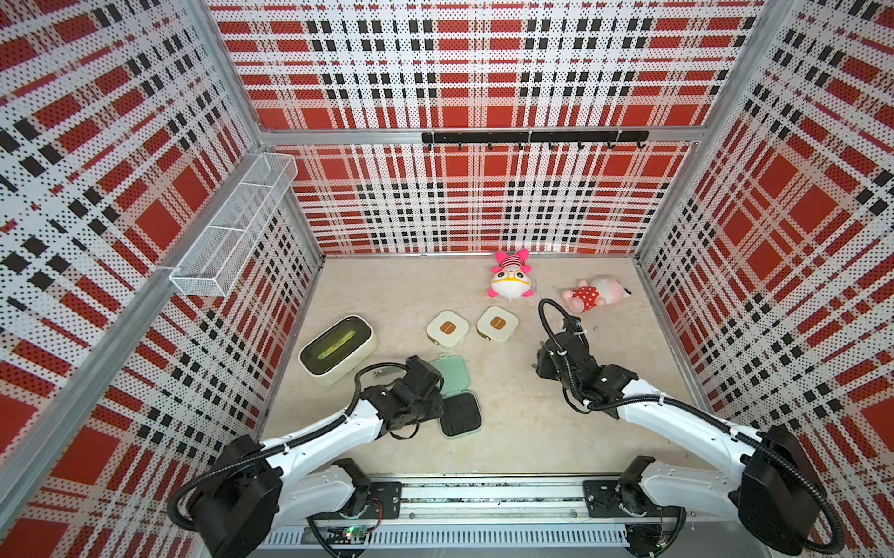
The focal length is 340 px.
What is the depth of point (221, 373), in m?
0.787
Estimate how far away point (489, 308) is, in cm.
105.5
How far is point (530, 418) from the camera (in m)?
0.873
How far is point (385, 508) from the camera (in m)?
0.739
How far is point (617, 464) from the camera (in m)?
0.808
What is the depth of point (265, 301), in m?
0.966
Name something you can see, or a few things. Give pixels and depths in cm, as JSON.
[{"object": "green oval tray", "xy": [342, 347], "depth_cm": 93.5}, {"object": "black hook rail", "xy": [429, 137], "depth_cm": 89.3}, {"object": "aluminium base rail", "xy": [433, 515], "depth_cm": 74.2}, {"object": "pink owl plush toy", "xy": [511, 280], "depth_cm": 107.3}, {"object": "pink strawberry plush toy", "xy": [602, 291], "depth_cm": 104.2}]
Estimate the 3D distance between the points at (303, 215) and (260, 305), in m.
0.344
